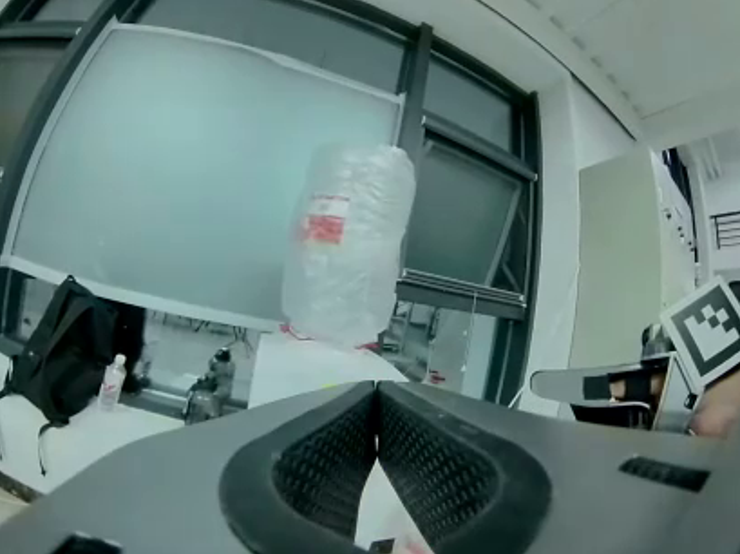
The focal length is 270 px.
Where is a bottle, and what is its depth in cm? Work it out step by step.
Position in the image: (348, 243)
Edges: (328, 343), (365, 146)
Size in the image = sqrt((365 - 328)^2 + (343 - 146)^2) = 200 px
Actual size ≈ 45.3 cm
Distance from the camera = focal length * actual size / size in the image = 270 * 45.3 / 200 = 61.2 cm
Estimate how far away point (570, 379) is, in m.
0.200
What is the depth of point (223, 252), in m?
1.074
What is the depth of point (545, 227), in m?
1.601
